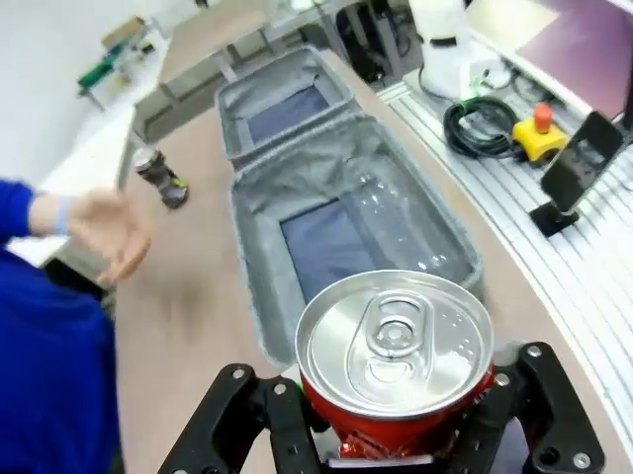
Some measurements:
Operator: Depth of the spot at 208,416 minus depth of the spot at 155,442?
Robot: -31.1 cm
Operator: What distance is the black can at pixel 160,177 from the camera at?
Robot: 60.1 cm
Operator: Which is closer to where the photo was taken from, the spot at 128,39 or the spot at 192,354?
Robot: the spot at 192,354
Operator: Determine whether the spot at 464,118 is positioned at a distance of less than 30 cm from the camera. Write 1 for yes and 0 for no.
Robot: 0
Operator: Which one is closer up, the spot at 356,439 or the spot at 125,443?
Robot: the spot at 356,439
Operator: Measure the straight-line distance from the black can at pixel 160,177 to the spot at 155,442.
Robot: 44.5 cm
